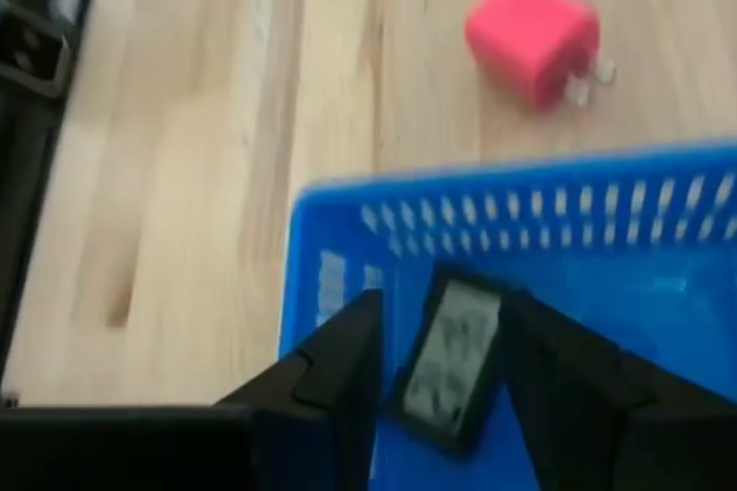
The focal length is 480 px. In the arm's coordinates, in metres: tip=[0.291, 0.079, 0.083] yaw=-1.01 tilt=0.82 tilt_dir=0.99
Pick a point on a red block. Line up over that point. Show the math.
Red block: at (531, 29)
Spot straight below the gripper: (509, 346)
Gap right in the picture ≈ 0.024 m
Gap up in the picture ≈ 0.108 m
Picture right, in the arm's axes = (cos(yaw), sin(yaw)) = (cos(-1.01), sin(-1.01)) = (0.532, -0.847)
Picture up, in the arm's axes = (-sin(yaw), cos(yaw)) = (0.847, 0.532)
Move = gap right × picture right + gap up × picture up = 0.024 × (0.532, -0.847) + 0.108 × (0.847, 0.532) = (0.104, 0.037) m
Target = tip + move = (0.291, 0.079) + (0.104, 0.037) = (0.395, 0.116) m
Length of the move = √(0.104² + 0.037²) = 0.110 m
Lined up to begin with (within 0.02 m)? 0.110 ≥ 0.02, so no
